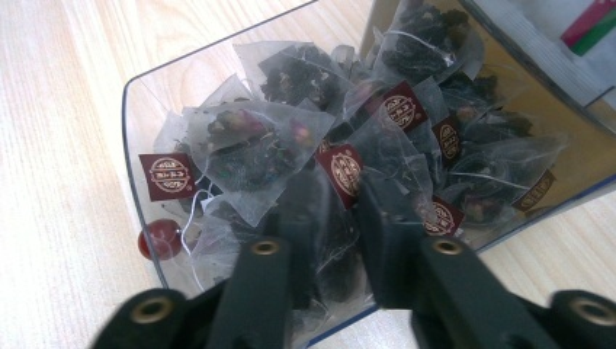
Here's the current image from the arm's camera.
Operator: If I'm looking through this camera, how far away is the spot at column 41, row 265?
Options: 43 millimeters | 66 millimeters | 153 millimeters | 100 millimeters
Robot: 153 millimeters
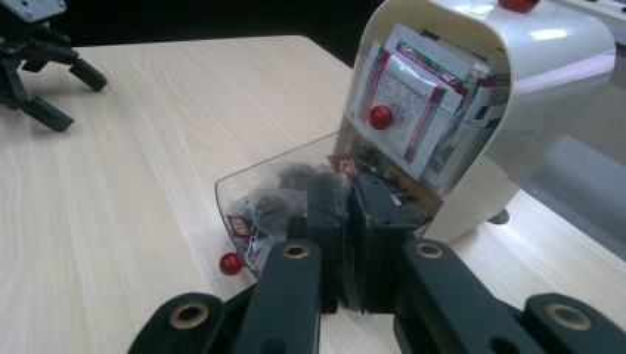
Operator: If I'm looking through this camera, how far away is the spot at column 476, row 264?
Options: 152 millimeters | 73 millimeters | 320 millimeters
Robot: 320 millimeters
